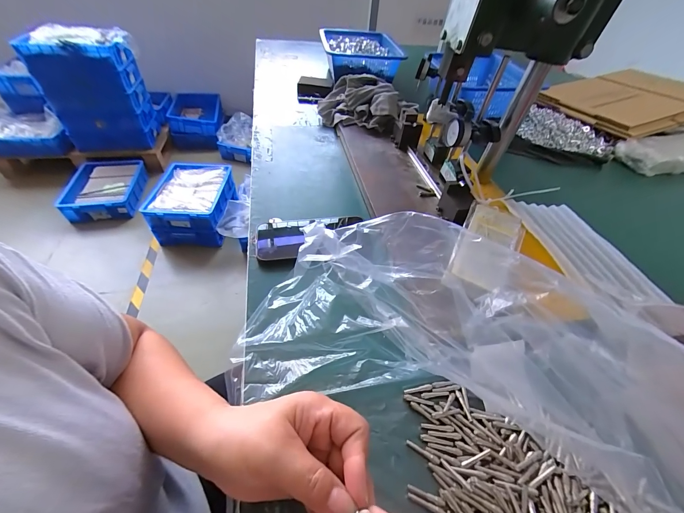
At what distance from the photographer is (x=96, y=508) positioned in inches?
7.14

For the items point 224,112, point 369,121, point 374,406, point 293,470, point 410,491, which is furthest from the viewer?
point 224,112

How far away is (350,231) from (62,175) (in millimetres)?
2417

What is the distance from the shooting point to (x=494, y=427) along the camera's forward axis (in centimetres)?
26.9

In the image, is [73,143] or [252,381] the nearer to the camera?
[252,381]

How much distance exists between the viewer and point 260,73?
3.579ft

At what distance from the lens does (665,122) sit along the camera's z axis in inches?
26.64

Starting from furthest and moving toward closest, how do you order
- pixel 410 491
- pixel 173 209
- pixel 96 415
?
pixel 173 209, pixel 410 491, pixel 96 415

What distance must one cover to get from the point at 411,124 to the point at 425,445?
531mm

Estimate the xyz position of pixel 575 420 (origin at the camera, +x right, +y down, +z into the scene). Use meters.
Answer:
(0.219, 0.154, 0.274)

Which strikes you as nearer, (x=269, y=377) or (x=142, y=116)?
(x=269, y=377)

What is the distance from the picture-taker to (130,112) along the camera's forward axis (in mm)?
1784

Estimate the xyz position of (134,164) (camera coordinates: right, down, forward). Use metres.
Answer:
(-1.293, -0.575, 1.824)

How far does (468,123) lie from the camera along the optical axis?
420 millimetres

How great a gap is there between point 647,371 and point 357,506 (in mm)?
304

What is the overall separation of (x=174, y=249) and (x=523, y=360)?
155.9 cm

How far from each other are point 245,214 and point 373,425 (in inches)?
50.51

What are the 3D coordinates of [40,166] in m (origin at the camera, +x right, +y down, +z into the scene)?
(-1.892, -0.563, 1.835)

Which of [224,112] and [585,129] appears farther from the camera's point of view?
[224,112]

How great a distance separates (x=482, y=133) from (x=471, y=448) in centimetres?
39.7

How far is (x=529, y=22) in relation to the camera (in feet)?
1.027

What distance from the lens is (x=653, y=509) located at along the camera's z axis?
224 millimetres

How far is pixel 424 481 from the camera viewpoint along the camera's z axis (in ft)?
0.791
